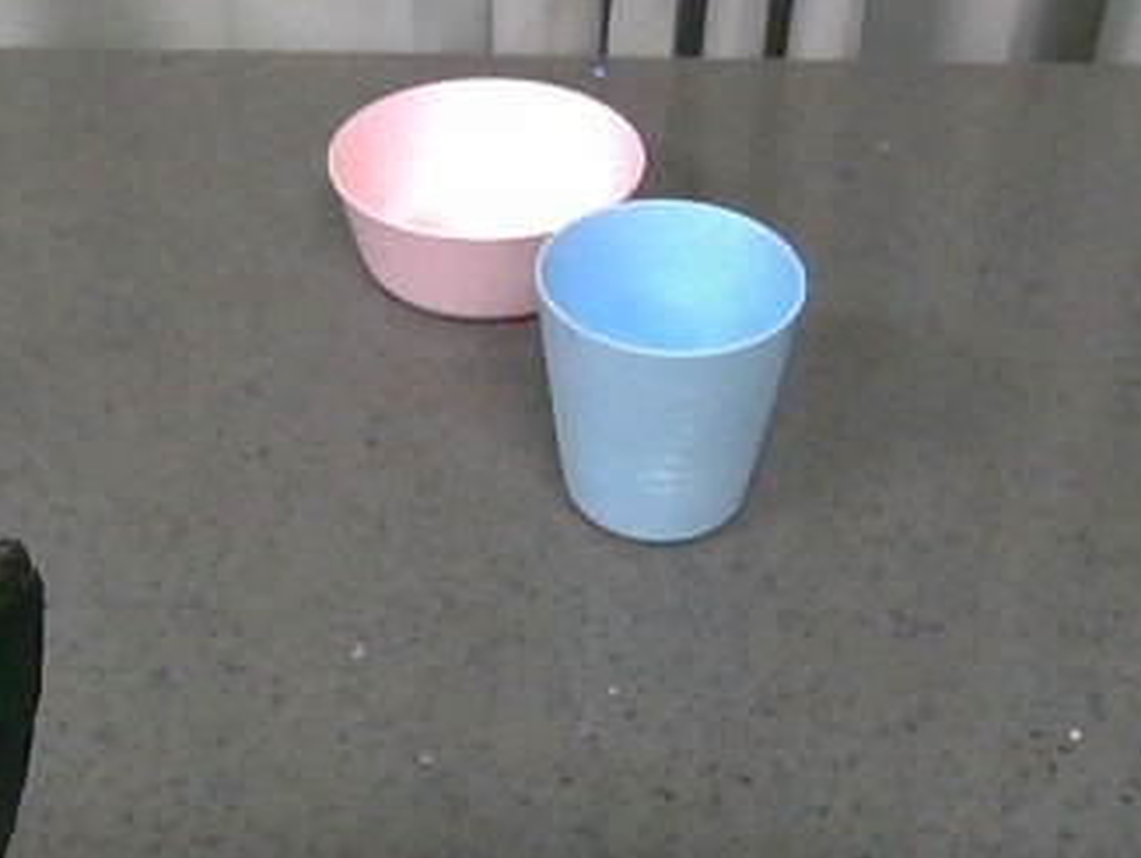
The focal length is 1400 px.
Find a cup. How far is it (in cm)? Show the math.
Location: (673, 299)
Endpoints: (670, 201), (670, 541)
Size in pixels = 541 - 201 = 340 px
True size: about 10.3 cm
Depth = focal length * true size / size in pixels = 1400 * 10.3 / 340 = 42.4 cm
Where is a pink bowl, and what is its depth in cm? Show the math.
Location: (453, 173)
Endpoints: (341, 197), (624, 197)
Size in pixels = 624 - 341 = 283 px
True size: about 10.8 cm
Depth = focal length * true size / size in pixels = 1400 * 10.8 / 283 = 53.4 cm
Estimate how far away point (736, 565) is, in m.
0.411
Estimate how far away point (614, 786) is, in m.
0.349
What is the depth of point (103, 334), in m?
0.507
